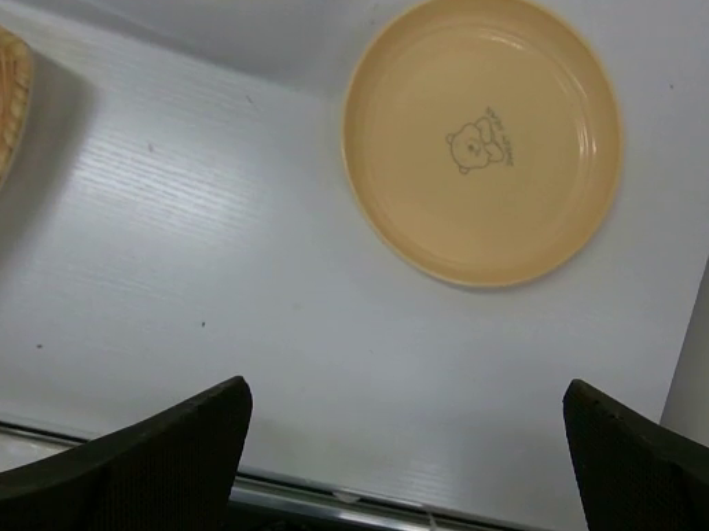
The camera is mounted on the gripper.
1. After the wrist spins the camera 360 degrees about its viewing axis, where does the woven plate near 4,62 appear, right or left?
left
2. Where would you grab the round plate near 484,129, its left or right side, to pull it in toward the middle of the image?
left
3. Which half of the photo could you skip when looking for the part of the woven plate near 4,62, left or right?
right
